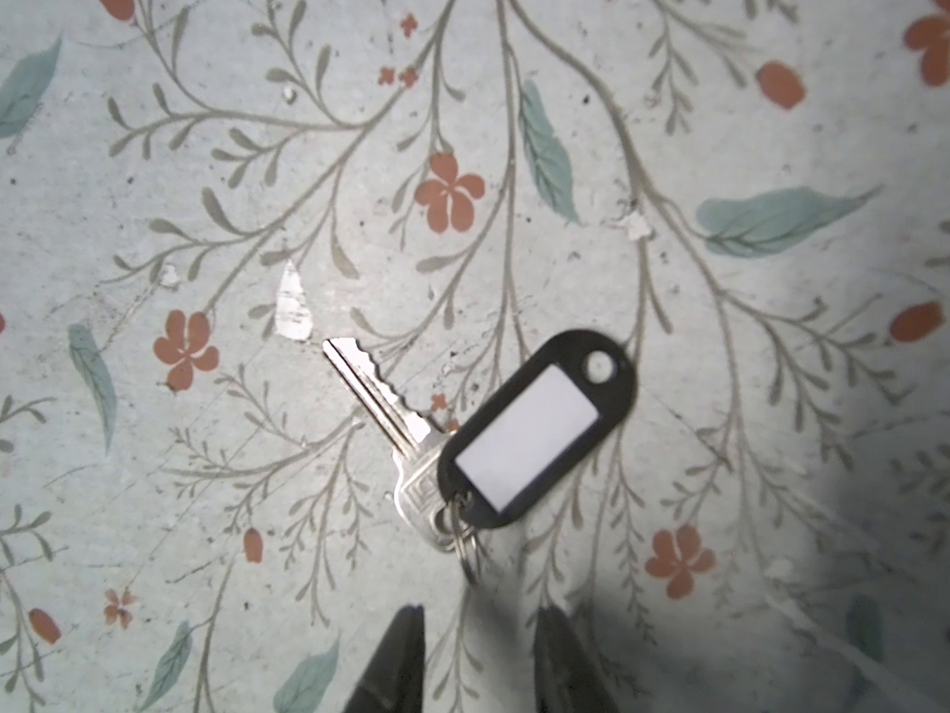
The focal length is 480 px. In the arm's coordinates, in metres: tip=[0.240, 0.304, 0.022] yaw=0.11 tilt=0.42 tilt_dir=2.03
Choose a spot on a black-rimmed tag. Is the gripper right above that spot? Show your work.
Black-rimmed tag: pixel (535, 434)
Going straight down, the gripper lands at: (485, 591)
Error right in the picture ≈ 0.011 m
Error up in the picture ≈ 0.035 m
Picture right, in the arm's axes = (cos(yaw), sin(yaw)) = (cos(0.11), sin(0.11)) = (0.994, 0.110)
Picture up, in the arm's axes = (-sin(yaw), cos(yaw)) = (-0.110, 0.994)
Move = error right × picture right + error up × picture up = 0.011 × (0.994, 0.110) + 0.035 × (-0.110, 0.994) = (0.007, 0.036) m
Goal = tip + move = (0.240, 0.304) + (0.007, 0.036) = (0.247, 0.340) m
Distance to move = √(0.007² + 0.036²) = 0.037 m
Lined up (within 0.02 m)? 0.037 ≥ 0.02, so no
